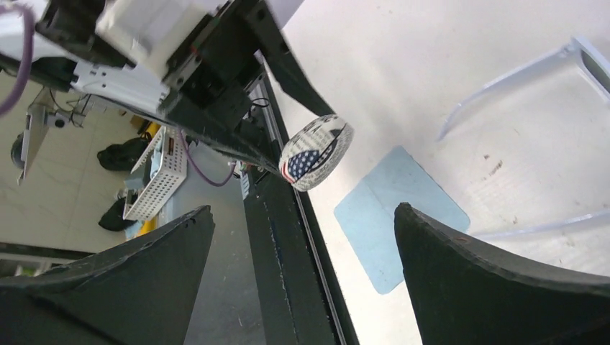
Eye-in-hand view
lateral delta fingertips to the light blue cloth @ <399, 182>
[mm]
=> right 122
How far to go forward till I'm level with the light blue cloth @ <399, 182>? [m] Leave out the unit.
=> 0.152
